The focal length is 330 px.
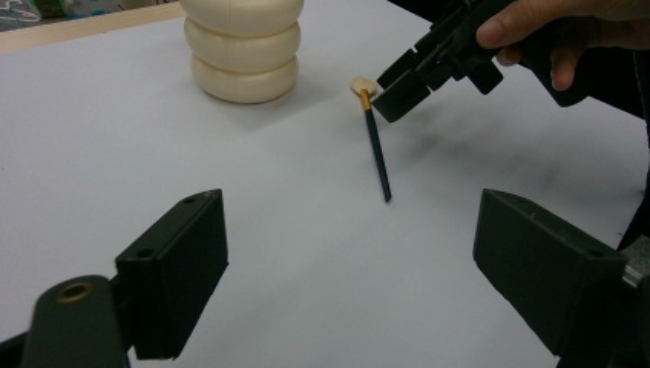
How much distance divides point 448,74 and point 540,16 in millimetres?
57

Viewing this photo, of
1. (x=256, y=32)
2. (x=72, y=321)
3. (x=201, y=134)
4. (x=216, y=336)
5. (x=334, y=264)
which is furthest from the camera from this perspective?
(x=201, y=134)

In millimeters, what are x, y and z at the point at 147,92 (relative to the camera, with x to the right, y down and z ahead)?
(-167, -86, 312)

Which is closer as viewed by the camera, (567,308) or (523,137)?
(567,308)

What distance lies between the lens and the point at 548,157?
32.1 cm

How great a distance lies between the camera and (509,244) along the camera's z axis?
8.5 cm

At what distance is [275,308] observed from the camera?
194 millimetres

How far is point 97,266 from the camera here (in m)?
0.197

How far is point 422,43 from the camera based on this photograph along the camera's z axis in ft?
0.918

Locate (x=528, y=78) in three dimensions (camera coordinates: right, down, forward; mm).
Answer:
(258, -134, 420)

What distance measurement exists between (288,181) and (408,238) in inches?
3.92

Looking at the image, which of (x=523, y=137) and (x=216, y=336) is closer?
(x=216, y=336)

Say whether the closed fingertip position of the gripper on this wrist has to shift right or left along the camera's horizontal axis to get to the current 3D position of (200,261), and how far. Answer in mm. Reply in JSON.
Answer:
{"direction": "left", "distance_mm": 40}

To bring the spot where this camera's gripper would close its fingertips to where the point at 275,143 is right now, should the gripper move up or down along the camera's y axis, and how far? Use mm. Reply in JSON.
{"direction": "up", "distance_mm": 43}

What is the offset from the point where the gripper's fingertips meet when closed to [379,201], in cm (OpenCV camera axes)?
(3.3, 0.6, 14.5)

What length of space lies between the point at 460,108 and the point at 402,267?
0.216m

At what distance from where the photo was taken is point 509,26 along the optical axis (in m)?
0.192

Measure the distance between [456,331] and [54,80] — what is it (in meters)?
0.395

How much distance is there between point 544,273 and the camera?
0.074 m

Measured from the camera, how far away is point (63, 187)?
0.230 metres

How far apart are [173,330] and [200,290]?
13 millimetres

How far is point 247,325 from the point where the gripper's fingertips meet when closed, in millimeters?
115

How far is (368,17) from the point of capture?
48.9 cm

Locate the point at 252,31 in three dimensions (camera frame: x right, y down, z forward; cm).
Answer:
(-5.7, -12.0, 26.1)

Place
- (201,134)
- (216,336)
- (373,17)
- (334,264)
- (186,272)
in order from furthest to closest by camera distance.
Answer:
(373,17) → (201,134) → (334,264) → (216,336) → (186,272)

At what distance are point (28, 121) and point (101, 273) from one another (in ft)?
0.554

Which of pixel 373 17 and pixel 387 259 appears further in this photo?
pixel 373 17
